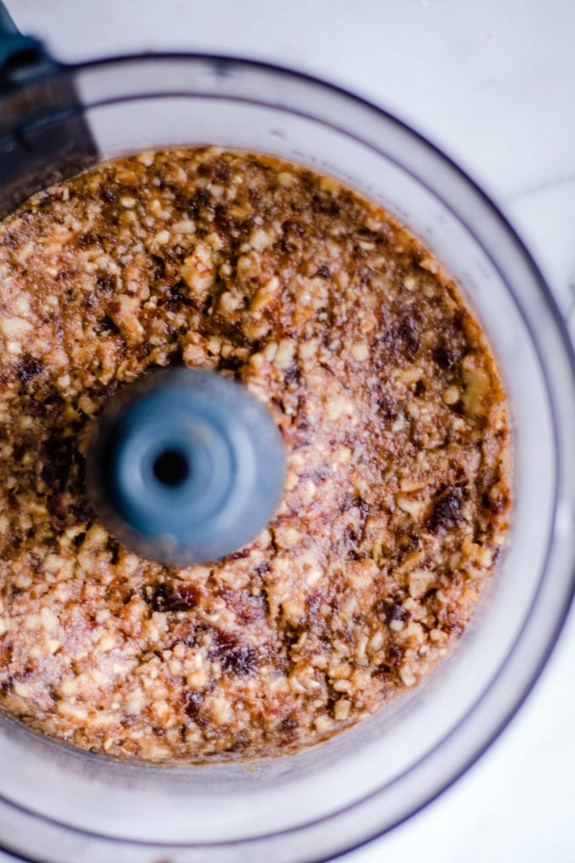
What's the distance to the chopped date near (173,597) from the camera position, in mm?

about 313 millimeters

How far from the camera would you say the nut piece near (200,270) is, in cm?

about 30.6 centimeters

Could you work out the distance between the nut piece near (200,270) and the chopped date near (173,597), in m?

about 0.081 meters

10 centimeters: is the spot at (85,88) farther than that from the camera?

yes

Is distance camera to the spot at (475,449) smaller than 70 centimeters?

yes

